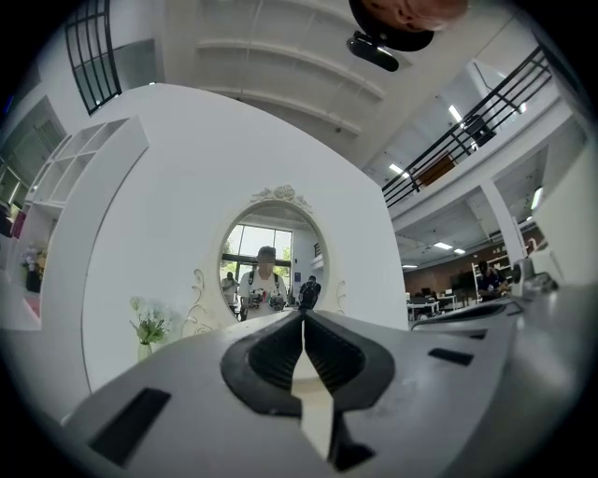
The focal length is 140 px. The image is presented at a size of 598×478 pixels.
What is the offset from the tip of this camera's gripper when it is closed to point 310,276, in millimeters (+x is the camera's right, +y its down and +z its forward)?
(40, 118, 517)

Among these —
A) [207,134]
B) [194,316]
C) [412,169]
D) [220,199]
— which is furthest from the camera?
[412,169]

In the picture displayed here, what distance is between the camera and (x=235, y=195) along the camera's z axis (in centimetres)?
60.2

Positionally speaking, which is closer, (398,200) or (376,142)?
(398,200)

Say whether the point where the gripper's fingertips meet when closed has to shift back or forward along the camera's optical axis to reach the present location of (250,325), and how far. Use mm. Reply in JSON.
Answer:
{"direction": "back", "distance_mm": 32}

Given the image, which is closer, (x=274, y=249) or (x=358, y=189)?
(x=274, y=249)

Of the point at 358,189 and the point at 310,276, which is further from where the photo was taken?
the point at 358,189

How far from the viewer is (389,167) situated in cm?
456.4

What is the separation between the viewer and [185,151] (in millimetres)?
594

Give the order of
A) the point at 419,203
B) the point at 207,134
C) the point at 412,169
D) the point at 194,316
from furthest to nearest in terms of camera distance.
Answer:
the point at 412,169 > the point at 419,203 > the point at 207,134 > the point at 194,316

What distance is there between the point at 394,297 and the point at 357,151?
5030 mm

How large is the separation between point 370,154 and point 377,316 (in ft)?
15.551

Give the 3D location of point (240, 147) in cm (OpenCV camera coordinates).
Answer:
(-36.1, -55.6, 73.0)

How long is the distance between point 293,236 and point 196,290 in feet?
1.534

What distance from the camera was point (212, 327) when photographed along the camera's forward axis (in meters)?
0.390

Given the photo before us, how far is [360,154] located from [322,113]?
1.799 meters

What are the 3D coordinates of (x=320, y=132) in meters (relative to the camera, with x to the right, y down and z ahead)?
(0.658, -3.557, 3.976)

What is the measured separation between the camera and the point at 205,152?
24.94 inches

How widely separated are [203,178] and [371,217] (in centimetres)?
105.1

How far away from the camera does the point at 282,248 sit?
637 mm

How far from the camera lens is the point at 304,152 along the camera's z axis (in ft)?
3.058

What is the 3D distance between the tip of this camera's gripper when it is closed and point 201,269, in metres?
0.496

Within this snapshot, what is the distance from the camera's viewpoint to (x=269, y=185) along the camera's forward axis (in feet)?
2.262

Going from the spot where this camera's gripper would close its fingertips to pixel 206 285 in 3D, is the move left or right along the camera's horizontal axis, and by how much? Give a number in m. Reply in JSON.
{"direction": "left", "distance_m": 0.336}

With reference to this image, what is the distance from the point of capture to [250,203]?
0.593m

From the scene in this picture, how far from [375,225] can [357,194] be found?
0.260 metres

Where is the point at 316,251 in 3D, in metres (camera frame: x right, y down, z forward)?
(0.080, 0.061, 0.687)
